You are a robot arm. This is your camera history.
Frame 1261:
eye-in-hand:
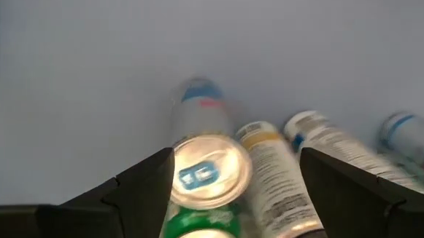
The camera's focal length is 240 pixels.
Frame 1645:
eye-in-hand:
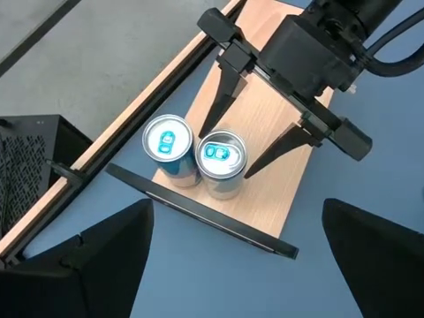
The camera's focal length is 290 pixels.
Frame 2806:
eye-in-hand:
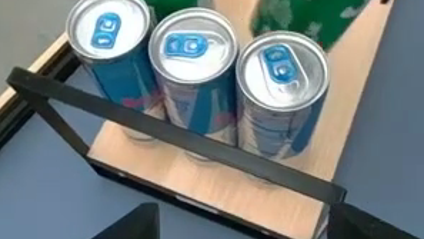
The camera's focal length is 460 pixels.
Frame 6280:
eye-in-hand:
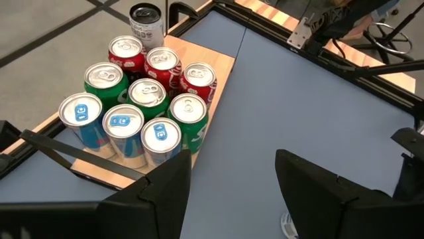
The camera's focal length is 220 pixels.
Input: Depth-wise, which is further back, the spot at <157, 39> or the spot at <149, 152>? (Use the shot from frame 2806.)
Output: spot at <149, 152>
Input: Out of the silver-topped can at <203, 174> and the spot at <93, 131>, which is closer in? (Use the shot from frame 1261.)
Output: silver-topped can at <203, 174>
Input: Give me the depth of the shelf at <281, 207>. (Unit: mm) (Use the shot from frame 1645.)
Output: 400
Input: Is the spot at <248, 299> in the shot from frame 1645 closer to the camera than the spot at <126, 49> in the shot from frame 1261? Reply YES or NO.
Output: NO
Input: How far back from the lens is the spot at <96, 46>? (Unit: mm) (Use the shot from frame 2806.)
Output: 277
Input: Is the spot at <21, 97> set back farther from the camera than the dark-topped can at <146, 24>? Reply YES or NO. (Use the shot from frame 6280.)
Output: YES
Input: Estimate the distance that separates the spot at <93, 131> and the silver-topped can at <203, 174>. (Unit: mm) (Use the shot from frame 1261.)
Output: 194
